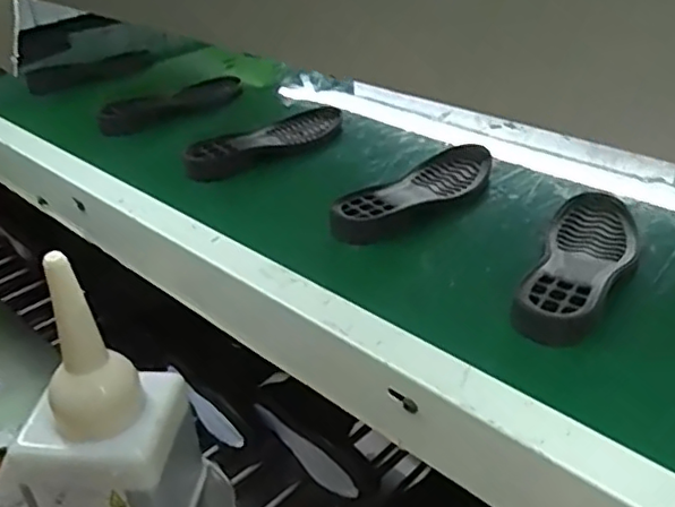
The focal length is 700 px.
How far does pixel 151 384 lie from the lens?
0.770 m

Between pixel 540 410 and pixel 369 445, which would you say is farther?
pixel 369 445

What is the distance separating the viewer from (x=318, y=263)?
27.01 inches

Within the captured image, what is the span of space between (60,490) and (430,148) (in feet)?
1.854

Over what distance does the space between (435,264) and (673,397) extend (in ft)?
0.729

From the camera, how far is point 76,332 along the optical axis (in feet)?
2.162

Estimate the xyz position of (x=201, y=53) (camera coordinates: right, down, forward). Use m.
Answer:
(-0.307, -0.450, 1.577)

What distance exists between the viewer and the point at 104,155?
1069 mm

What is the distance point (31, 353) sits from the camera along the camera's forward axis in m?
1.416

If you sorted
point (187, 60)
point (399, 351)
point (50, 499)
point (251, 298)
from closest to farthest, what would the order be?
point (399, 351), point (50, 499), point (251, 298), point (187, 60)

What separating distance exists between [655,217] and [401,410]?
1.112ft

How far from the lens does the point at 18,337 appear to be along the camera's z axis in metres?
1.383

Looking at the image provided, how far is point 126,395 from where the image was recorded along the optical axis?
0.714m

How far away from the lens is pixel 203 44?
1548 millimetres

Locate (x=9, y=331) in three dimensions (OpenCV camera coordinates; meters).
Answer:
(-0.642, 0.152, 1.370)

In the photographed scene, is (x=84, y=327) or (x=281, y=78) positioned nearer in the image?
(x=84, y=327)

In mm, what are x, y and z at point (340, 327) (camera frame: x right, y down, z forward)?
(2, 59, 558)

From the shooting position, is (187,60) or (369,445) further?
(187,60)

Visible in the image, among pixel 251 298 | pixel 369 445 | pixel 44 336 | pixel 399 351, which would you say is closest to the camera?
pixel 399 351

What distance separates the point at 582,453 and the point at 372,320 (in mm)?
188

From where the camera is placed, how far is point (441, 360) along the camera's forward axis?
0.515m

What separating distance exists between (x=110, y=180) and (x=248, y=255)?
0.212 m

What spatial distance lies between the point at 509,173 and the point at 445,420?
0.373 meters
